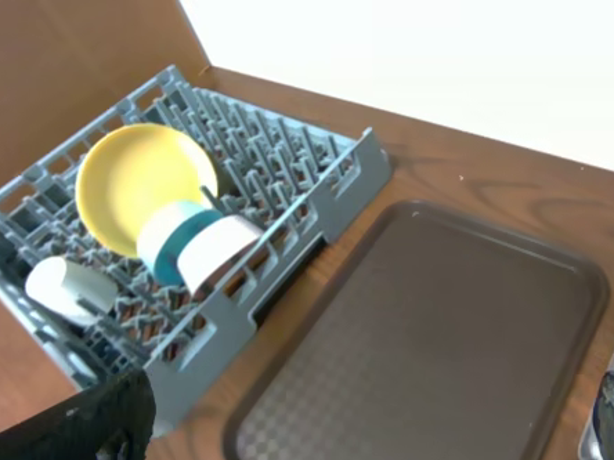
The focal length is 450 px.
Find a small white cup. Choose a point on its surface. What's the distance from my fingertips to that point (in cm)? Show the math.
Where the fingertips would meet: pixel (366, 411), depth ≈ 9.5 cm
Small white cup: pixel (68, 288), depth ≈ 56.3 cm
Forward = object depth - fingertip depth = 56.3 - 9.5 = 46.8 cm
Right of the fingertips ≈ -37.8 cm
Down from the fingertips ≈ 1.8 cm
Total distance = sqrt(forward^2 + right^2 + down^2) = sqrt(46.8^2 + (-37.8)^2 + 1.8^2) = 60.2 cm
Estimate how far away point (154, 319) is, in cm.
59.9
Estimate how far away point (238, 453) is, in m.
0.484
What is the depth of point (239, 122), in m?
0.776
